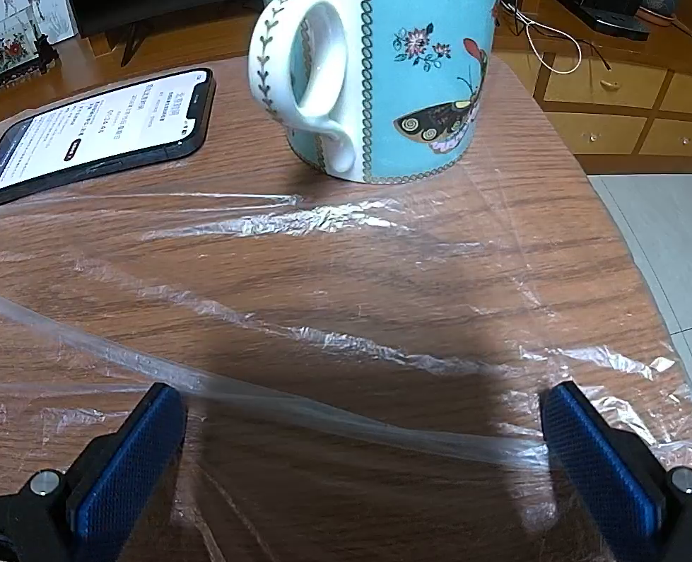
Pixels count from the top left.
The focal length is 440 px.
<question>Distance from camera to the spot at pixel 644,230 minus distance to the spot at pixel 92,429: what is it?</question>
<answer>102.1 centimetres</answer>
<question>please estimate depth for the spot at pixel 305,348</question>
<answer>12.3 centimetres</answer>
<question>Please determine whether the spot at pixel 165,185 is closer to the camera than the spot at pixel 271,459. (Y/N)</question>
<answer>N</answer>
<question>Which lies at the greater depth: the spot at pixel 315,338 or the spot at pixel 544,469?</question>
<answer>The spot at pixel 315,338</answer>
